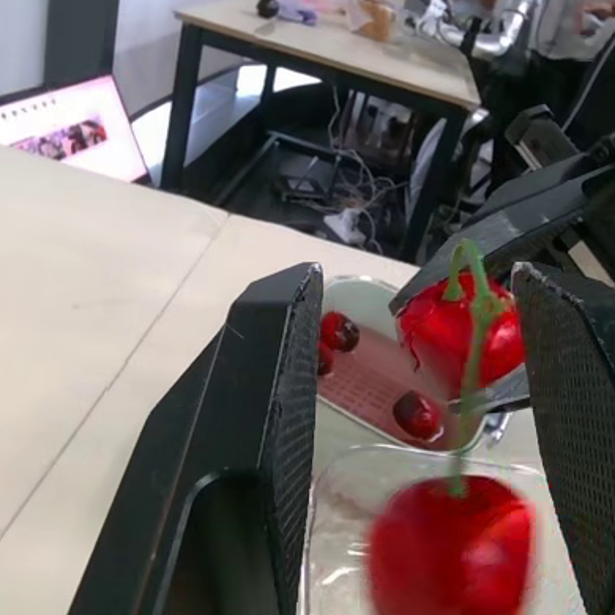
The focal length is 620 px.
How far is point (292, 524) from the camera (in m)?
0.068
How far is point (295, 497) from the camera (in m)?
0.070
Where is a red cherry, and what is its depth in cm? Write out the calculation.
Pixel: (448, 552)
Edge pixels: (369, 545), (533, 545)
Size in the image = 533 − 369 = 164 px
True size ≈ 2.6 cm
Distance = focal length × true size / size in the image = 620 × 2.6 / 164 = 9.8 cm
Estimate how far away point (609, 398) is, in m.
0.066
